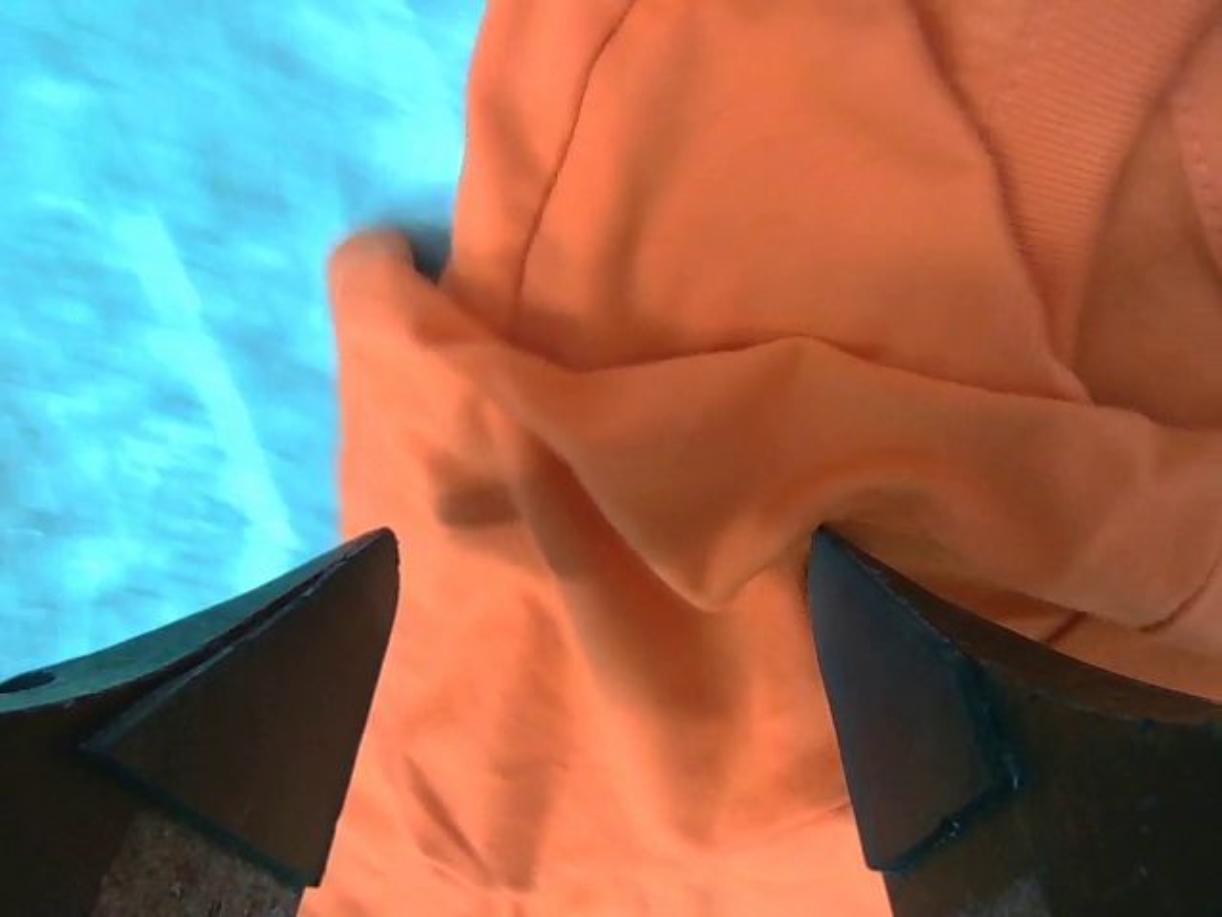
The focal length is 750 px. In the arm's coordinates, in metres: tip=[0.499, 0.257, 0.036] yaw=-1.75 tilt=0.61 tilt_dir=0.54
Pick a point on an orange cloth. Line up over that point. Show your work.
Orange cloth: at (854, 266)
Spot straight below the gripper: (614, 531)
Gap right in the picture ≈ 0.039 m
Gap up in the picture ≈ 0.055 m
Picture right, in the arm's axes = (cos(yaw), sin(yaw)) = (cos(-1.75), sin(-1.75)) = (-0.178, -0.984)
Picture up, in the arm's axes = (-sin(yaw), cos(yaw)) = (0.984, -0.178)
Move = gap right · picture right + gap up · picture up = 0.039 · (-0.178, -0.984) + 0.055 · (0.984, -0.178) = (0.047, -0.048) m
Goal = tip + move = (0.499, 0.257) + (0.047, -0.048) = (0.546, 0.209) m
Length of the move = √(0.047² + (-0.048)²) = 0.067 m
Lined up to begin with (within 0.02 m)? 0.067 ≥ 0.02, so no
